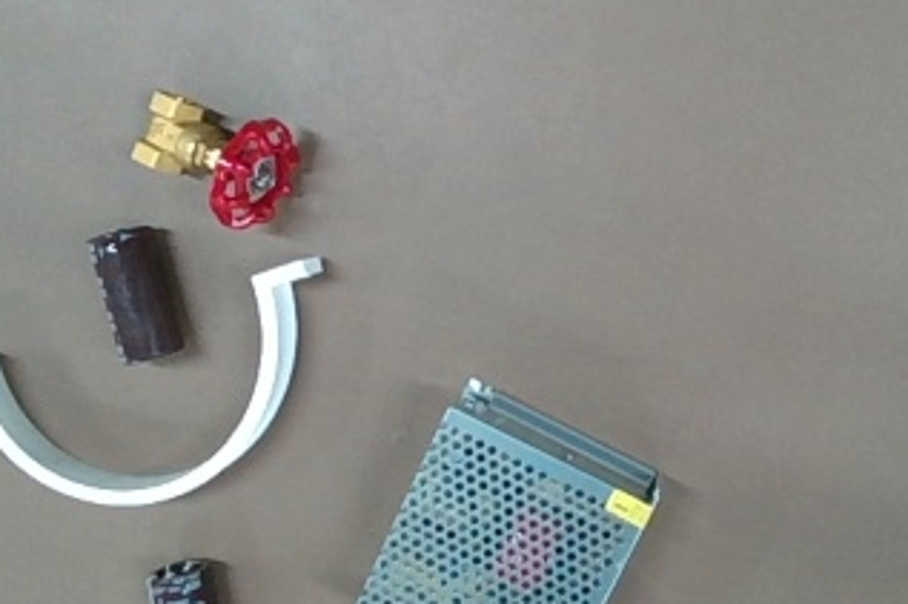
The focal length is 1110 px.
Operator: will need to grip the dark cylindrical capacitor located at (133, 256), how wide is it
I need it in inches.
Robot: In reality, the dark cylindrical capacitor located at (133, 256) is 1.3 in wide.
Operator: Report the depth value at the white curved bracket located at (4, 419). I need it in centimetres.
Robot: In camera coordinates, the white curved bracket located at (4, 419) has a depth of 53.0 cm.
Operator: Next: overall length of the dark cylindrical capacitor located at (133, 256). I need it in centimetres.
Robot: Along its longest axis, the dark cylindrical capacitor located at (133, 256) measures 6.1 cm.
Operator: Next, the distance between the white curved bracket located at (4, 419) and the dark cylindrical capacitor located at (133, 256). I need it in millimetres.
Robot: The straight-line distance between the white curved bracket located at (4, 419) and the dark cylindrical capacitor located at (133, 256) is 107 mm.
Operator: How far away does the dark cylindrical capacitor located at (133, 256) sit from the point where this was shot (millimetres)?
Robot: The dark cylindrical capacitor located at (133, 256) appears at a camera distance of 509 mm.
